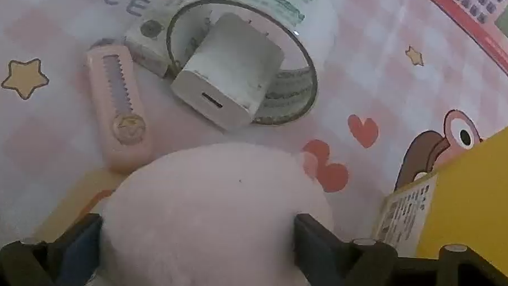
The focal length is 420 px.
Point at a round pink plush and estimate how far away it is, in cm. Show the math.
Location: (210, 197)
Endpoints: (101, 234), (292, 242)
Apparent size = √((292 - 101)² + (242 - 234)²) = 191 px
True size ≈ 5.4 cm
Depth = focal length · true size / apparent size = 420 · 5.4 / 191 = 11.9 cm
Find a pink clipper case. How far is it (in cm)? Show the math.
Location: (120, 108)
Endpoints: (95, 112), (142, 102)
Apparent size = √((142 - 95)² + (112 - 102)²) = 48 px
True size ≈ 2.4 cm
Depth = focal length · true size / apparent size = 420 · 2.4 / 48 = 21.0 cm
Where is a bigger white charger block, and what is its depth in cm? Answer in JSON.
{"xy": [227, 73], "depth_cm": 21.1}
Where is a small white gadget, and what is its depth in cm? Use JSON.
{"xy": [147, 35], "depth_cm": 23.4}
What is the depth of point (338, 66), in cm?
28.4
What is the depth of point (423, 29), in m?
0.343
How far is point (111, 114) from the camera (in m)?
0.205
